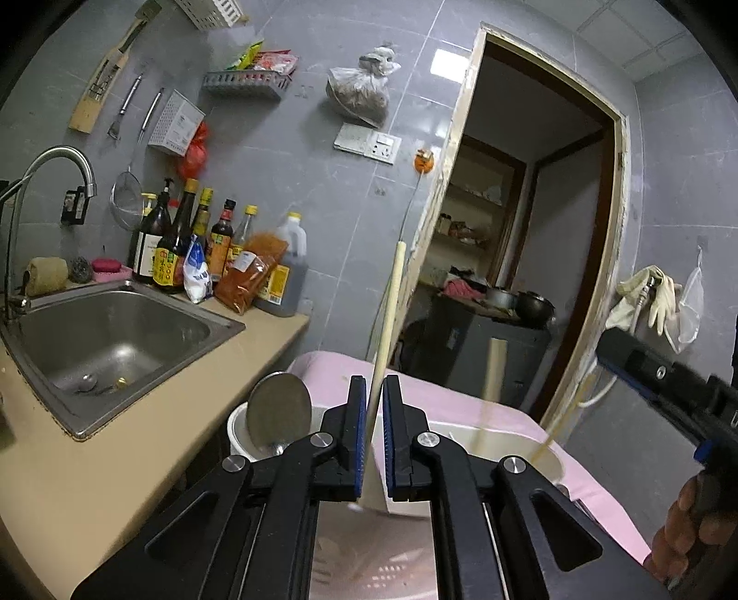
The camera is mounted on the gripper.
The z-distance from the camera to the metal ladle bowl at 279,410 is 115 mm.
Straight-line distance, pixel 534,318 to the open doorway at 530,231: 801 mm.
Comparing pixel 534,318 and the open doorway at 530,231, the more distant object is the open doorway at 530,231.
In this photo, of pixel 369,247 and pixel 208,430, the more distant one is pixel 369,247.
The camera is separated from pixel 263,330 by 544 mm.
Pixel 291,537 is at a depth of 44 mm.
